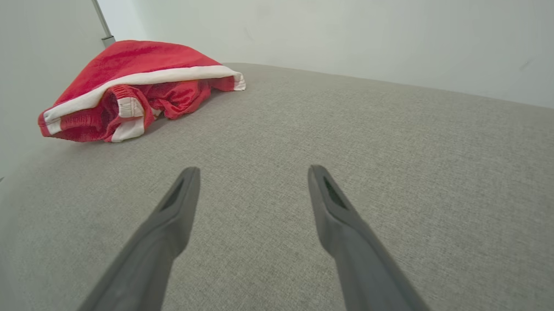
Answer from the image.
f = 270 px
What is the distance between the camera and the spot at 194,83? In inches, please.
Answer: Roughly 14.6 in.
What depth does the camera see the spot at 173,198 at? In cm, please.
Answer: Somewhere near 9.0 cm.
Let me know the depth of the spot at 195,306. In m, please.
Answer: I'd say 0.170 m.
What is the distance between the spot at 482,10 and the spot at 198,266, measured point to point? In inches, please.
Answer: ~21.2 in
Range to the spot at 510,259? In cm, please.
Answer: 15.8 cm, roughly.
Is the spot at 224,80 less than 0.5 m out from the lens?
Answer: Yes
